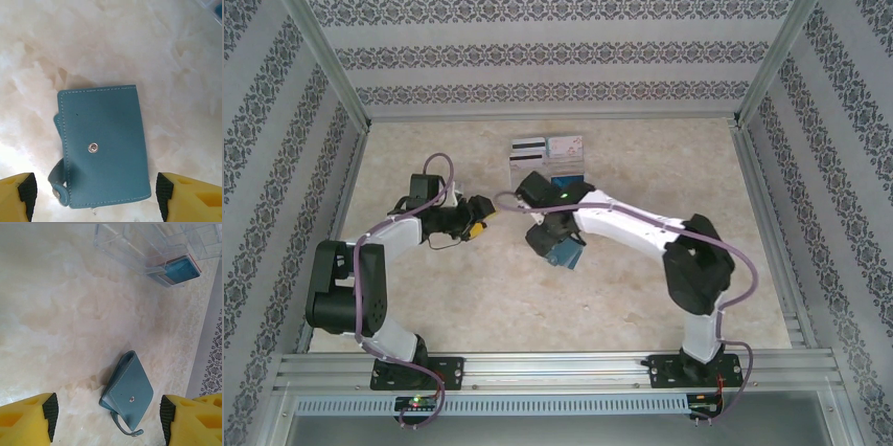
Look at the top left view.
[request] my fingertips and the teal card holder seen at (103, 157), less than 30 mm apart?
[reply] no
